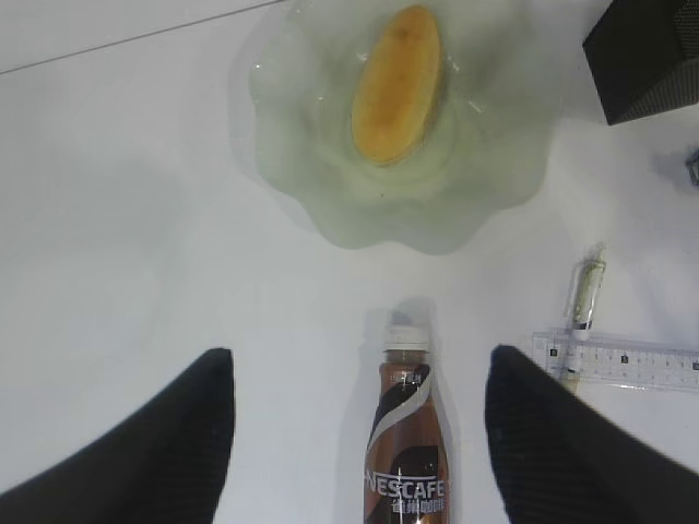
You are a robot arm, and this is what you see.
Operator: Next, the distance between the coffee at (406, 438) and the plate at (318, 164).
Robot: 212 mm
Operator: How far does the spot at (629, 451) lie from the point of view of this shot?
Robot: 78 mm
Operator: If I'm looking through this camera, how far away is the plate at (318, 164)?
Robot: 423 mm
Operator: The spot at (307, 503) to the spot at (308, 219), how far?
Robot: 213 mm
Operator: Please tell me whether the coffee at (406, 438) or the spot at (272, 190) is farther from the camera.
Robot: the spot at (272, 190)
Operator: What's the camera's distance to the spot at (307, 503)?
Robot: 398 mm
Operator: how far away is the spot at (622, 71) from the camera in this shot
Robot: 387 mm
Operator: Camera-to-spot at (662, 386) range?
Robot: 392 mm
